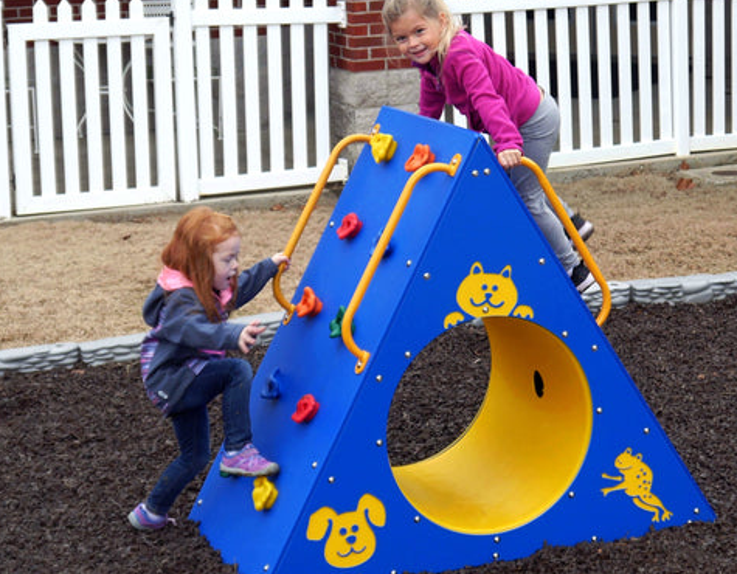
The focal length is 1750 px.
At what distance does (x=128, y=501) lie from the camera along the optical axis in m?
5.68

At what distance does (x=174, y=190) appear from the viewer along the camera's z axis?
423 inches

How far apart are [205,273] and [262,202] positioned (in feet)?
19.2

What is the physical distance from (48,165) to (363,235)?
547 centimetres

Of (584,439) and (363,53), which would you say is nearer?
(584,439)

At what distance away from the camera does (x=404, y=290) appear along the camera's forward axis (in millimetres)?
4854

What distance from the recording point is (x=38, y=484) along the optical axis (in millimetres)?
5871

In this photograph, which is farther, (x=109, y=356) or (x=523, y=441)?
(x=109, y=356)

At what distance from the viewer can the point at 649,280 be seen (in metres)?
7.96

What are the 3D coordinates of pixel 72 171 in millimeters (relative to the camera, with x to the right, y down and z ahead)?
(-1739, -681, 10405)

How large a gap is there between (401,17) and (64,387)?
7.08 feet

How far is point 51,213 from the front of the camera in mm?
10470

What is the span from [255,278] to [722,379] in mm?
2398

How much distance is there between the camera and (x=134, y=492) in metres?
5.75

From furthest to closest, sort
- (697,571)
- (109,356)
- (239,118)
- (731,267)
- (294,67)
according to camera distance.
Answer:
(239,118), (294,67), (731,267), (109,356), (697,571)

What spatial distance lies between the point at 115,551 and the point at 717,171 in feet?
23.3

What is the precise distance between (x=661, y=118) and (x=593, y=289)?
13.4 ft

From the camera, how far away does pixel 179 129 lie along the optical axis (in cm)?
1059

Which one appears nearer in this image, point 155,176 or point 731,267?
point 731,267

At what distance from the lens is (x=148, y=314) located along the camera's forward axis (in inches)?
198

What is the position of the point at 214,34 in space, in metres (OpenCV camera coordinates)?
(-1.31, -2.16, 15.04)

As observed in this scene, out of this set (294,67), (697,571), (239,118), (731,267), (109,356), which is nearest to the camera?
(697,571)

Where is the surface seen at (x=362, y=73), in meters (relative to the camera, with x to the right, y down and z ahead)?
(-0.04, -1.32, 10.85)
